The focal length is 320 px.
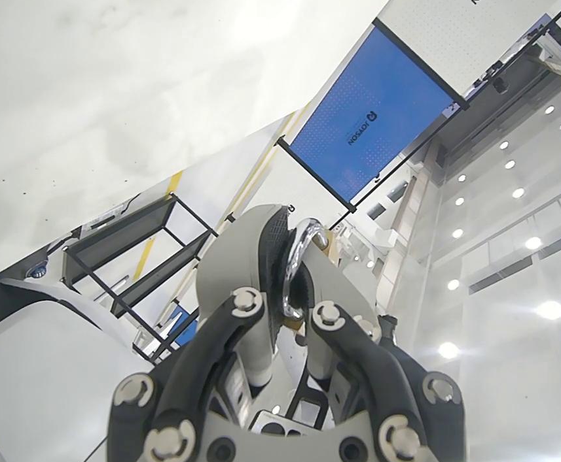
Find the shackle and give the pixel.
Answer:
(293, 265)

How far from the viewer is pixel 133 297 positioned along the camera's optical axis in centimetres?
189.8

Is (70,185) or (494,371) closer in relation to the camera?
(70,185)

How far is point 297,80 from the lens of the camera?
0.470 m

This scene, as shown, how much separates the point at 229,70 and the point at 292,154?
3.269m

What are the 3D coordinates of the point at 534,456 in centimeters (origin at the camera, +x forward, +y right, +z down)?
(572.5, 522.5, 466.5)

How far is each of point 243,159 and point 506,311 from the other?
7.922 metres

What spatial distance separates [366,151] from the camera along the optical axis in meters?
3.057

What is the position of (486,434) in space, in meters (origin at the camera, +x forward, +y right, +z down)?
(6.516, 4.657, 4.614)

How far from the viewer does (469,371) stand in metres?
7.379

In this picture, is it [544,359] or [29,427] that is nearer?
[29,427]

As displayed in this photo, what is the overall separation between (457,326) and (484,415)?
220.7 cm

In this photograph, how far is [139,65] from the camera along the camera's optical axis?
19.5 centimetres

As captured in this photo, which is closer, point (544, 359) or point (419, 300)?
point (544, 359)

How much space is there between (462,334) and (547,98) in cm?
792.7

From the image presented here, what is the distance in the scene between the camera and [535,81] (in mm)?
9250

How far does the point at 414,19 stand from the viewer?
92.65 inches

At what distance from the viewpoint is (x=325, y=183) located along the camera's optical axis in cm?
348.4
